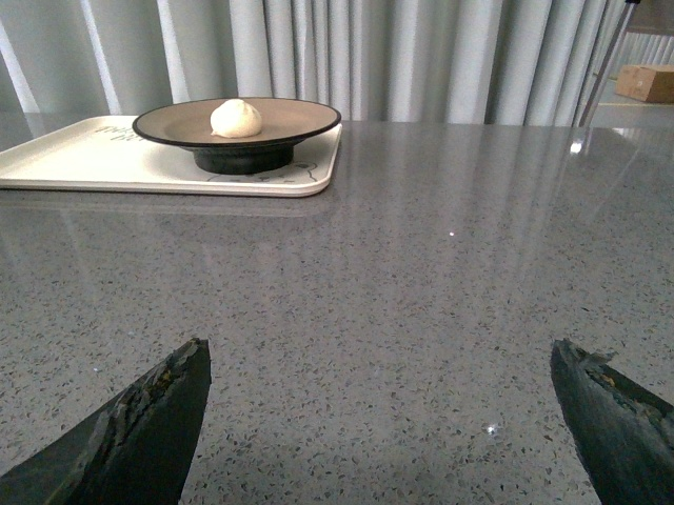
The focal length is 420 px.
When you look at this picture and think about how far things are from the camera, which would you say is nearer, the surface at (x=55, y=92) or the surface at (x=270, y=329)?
the surface at (x=270, y=329)
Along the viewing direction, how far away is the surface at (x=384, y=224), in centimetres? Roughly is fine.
about 35 centimeters
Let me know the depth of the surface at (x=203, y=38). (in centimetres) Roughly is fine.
about 65 centimeters
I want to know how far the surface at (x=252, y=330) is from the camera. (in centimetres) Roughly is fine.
about 23 centimeters
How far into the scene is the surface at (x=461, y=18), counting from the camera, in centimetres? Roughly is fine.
about 61 centimeters
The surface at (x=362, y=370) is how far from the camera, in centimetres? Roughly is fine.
about 21 centimeters
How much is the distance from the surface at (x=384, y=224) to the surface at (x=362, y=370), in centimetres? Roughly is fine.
about 17 centimeters
